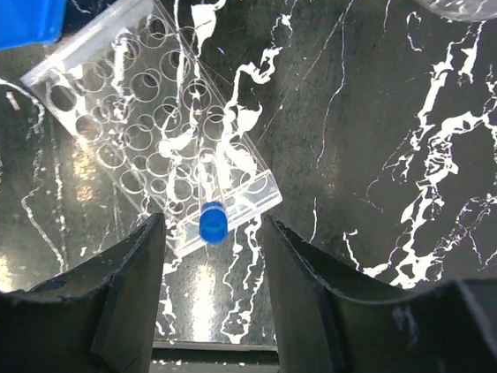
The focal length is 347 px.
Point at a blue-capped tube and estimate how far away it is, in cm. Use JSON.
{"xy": [213, 220], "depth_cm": 14.6}
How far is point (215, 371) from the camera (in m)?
0.31
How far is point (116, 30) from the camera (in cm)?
19.0
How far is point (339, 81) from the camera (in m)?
0.21
